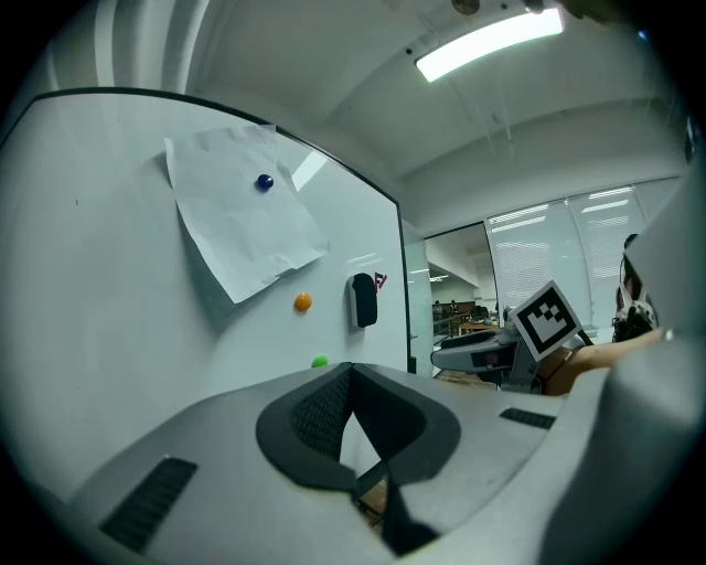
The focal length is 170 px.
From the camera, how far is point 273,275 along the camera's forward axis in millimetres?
239

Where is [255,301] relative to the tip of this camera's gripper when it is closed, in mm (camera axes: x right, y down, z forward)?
(-157, -24, 125)

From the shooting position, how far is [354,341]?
1.194 ft

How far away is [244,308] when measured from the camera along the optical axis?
222 mm

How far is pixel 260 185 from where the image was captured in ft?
0.82

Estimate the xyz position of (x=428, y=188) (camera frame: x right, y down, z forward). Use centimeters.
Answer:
(121.3, -150.9, 231.6)

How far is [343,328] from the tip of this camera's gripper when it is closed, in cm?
24.3

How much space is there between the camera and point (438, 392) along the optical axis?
0.217ft

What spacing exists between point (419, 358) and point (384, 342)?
1.88 metres

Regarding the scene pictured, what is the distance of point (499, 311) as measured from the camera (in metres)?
1.64

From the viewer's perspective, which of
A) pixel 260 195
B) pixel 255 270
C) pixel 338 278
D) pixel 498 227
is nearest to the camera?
pixel 255 270

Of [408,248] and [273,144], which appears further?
[408,248]

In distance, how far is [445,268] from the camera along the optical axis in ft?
8.33

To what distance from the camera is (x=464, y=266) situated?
2.30m

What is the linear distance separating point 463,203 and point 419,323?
70.11 inches

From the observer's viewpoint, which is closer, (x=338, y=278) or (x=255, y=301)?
(x=255, y=301)

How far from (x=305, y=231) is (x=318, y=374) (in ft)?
0.89

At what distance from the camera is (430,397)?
6.3cm

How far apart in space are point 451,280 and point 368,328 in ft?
9.34

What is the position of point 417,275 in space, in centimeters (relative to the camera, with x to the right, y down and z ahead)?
(88.7, -10.1, 218.3)

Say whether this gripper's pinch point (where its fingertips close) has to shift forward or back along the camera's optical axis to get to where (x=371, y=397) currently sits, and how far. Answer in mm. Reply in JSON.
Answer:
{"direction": "back", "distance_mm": 28}

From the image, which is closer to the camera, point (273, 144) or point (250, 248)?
point (250, 248)

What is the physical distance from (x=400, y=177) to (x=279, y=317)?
3.15 metres

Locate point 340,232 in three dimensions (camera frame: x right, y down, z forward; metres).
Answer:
(-0.028, -0.117, 0.374)

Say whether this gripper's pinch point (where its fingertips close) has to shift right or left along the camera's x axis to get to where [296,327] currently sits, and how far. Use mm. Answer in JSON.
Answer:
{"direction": "left", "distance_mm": 105}

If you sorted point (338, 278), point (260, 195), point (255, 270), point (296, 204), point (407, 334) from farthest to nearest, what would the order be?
point (407, 334)
point (338, 278)
point (296, 204)
point (260, 195)
point (255, 270)

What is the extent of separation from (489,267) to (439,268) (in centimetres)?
78.9
